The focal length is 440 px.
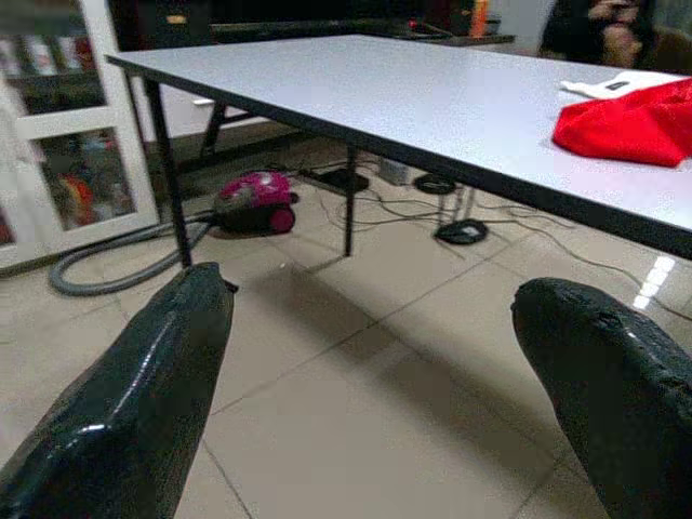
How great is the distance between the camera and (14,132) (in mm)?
1175

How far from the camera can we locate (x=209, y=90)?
0.622 meters

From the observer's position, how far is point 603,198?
0.322m

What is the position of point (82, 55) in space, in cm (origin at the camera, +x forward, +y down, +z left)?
(119.0, -54.6, 72.8)

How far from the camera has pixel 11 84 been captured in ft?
3.719

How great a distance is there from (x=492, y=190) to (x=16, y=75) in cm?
130.9

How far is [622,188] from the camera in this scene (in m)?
0.336

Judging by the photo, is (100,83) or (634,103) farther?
(100,83)

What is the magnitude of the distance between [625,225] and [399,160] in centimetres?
20.5

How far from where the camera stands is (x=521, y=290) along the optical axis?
0.332ft

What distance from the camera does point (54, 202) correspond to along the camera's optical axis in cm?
131.1

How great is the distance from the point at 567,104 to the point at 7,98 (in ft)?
4.338

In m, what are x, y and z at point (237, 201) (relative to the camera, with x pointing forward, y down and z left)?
(1.500, -0.182, 0.380)

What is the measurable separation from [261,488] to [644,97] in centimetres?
84.2

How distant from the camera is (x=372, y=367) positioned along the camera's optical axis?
1.055 meters

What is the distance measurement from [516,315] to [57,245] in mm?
1583

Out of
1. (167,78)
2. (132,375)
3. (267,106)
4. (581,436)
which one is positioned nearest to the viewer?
(132,375)

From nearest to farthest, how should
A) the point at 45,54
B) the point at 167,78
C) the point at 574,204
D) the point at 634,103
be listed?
the point at 574,204 < the point at 634,103 < the point at 167,78 < the point at 45,54

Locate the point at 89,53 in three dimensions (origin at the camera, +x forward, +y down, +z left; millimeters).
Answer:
(1199, -556, 716)

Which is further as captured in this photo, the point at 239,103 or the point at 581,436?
the point at 239,103

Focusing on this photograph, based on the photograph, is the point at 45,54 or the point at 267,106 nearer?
the point at 267,106

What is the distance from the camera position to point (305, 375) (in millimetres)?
1029

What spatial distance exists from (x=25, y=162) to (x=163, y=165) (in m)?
0.619
